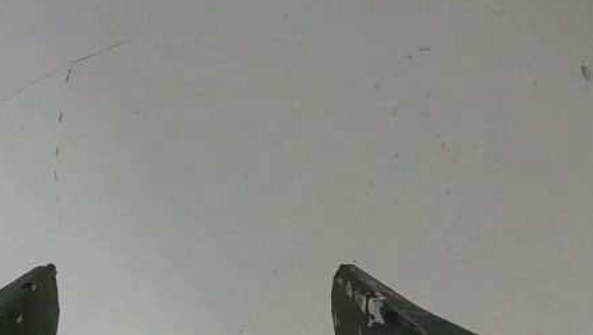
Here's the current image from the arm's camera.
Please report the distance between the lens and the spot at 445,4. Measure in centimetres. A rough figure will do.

The depth is 34 centimetres.

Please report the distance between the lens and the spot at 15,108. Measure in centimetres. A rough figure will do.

About 24 centimetres from the camera.

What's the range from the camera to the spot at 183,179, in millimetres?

Approximately 279 millimetres.

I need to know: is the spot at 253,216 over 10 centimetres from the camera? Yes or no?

Yes.

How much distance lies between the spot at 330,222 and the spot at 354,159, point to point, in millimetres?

Straight line: 37 millimetres.

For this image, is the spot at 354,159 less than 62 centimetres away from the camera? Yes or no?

Yes.

